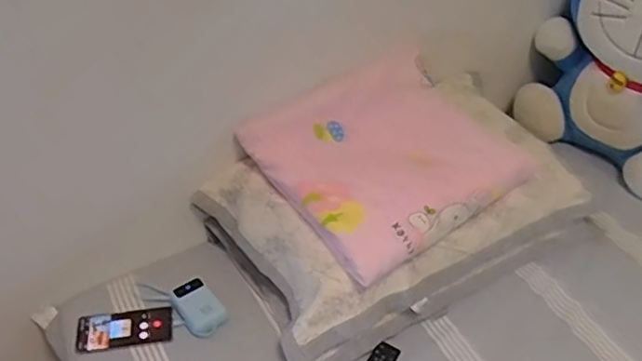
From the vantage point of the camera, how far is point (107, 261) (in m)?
1.092

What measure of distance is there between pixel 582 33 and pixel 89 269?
1.054 m

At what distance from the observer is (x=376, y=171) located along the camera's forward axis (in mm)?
1032

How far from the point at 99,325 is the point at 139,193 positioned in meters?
0.232

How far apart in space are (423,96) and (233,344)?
0.556 metres

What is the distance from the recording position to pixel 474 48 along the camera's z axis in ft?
4.363

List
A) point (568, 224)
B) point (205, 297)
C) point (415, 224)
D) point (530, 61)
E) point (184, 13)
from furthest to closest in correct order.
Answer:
1. point (530, 61)
2. point (568, 224)
3. point (205, 297)
4. point (415, 224)
5. point (184, 13)

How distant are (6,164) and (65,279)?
1.031ft

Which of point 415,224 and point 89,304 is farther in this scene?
point 89,304

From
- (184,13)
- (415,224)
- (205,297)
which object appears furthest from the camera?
(205,297)

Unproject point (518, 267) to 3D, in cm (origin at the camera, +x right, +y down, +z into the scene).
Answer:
(37.1, 16.3, 116.3)

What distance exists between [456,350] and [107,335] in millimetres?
585

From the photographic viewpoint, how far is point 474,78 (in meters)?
1.289

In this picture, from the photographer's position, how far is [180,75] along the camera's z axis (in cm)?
92.9

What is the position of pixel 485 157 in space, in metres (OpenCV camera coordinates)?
(0.286, -0.040, 1.081)

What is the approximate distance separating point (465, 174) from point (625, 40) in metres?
0.451

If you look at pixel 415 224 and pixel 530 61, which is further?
pixel 530 61

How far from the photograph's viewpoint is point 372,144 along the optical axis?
1.069 m

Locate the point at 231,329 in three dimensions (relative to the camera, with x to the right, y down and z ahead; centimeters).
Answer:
(-15.3, 25.4, 105.5)

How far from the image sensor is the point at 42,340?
111.4cm

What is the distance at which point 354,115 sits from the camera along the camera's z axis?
1102 millimetres

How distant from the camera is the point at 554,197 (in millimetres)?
1123

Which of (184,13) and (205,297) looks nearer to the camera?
(184,13)
